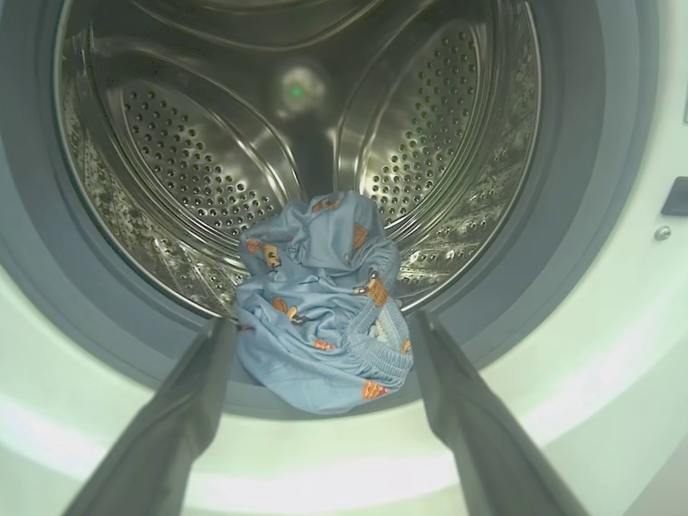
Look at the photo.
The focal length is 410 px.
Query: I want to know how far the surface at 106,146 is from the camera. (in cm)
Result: Along the camera's viewing axis, the surface at 106,146 is 51 cm out.
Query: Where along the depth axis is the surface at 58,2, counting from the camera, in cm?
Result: Along the camera's viewing axis, the surface at 58,2 is 20 cm out.
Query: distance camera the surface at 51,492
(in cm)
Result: The z-distance from the camera to the surface at 51,492 is 25 cm.
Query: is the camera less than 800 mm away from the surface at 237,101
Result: Yes
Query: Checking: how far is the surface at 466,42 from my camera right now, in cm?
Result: The distance between the lens and the surface at 466,42 is 53 cm.
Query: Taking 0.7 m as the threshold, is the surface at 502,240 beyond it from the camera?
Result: No
